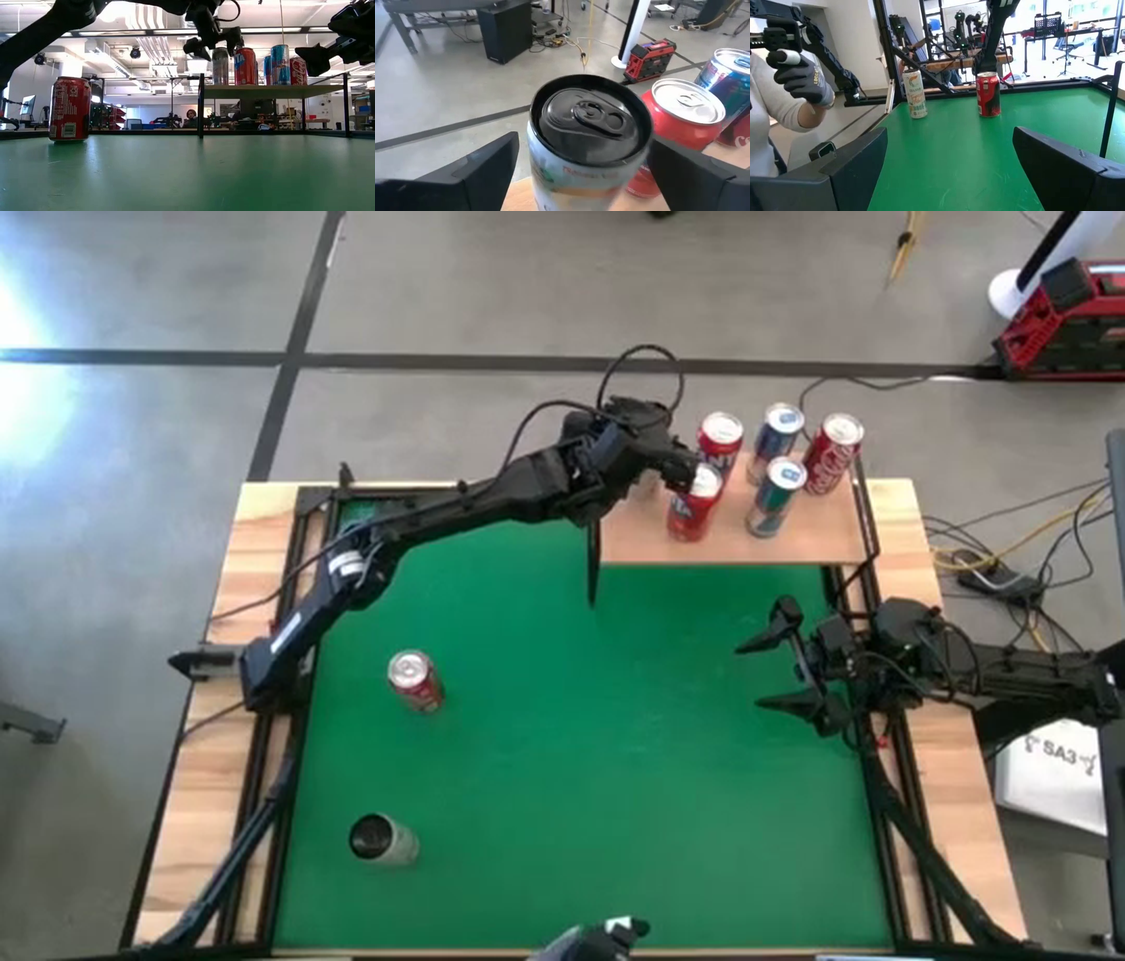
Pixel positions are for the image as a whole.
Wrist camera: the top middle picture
Q1. Does the red can near x=680, y=111 lie on the left-hand or right-hand side of the gripper? Tell me briefly.
A1. Should be right.

Q2. I'm trying to aim at the black-topped can near x=589, y=126 — tell me the sideways and up/down shift. Answer in a sentence.
A2. Shift it 2 millimetres right and 15 millimetres up.

Q3. How far vertically does the red can near x=680, y=111 sit from the gripper's forward line, in the gripper's own frame? Tell me briefly.
A3. 4 millimetres up in the wrist view.

